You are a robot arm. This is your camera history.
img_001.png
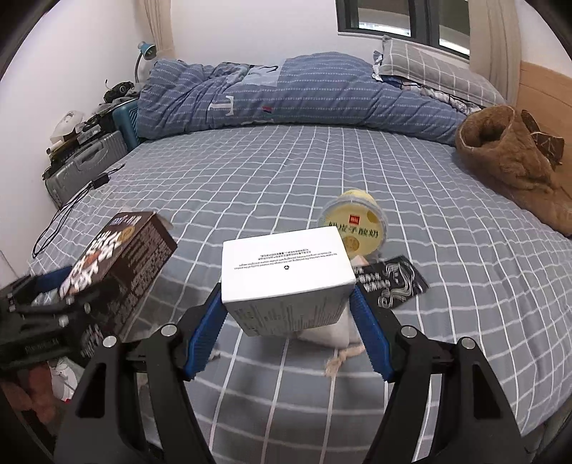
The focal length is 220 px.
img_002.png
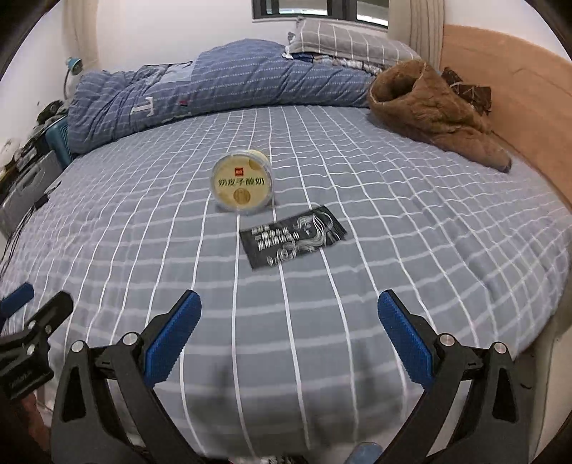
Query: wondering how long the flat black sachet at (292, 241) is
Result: 5 inches
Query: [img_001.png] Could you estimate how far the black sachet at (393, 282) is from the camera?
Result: 9 inches
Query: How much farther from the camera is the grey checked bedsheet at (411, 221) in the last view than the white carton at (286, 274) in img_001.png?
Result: 7 inches
